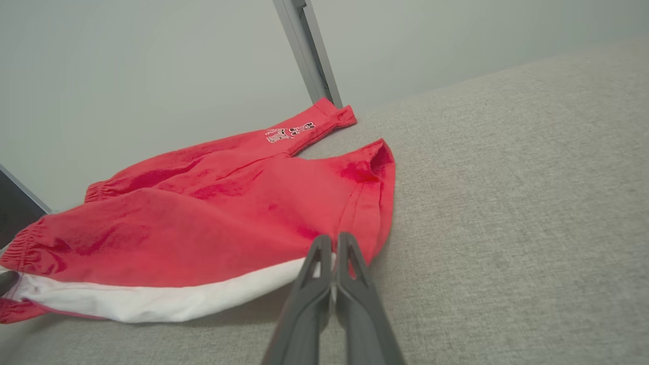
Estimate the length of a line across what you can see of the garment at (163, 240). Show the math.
True span ≈ 29.7 cm
Edges: (10, 291), (394, 164)
Span in the image = √((394 − 10)² + (291 − 164)²) = 404 px
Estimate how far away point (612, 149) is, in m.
0.162
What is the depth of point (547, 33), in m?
0.538
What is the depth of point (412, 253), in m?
0.151
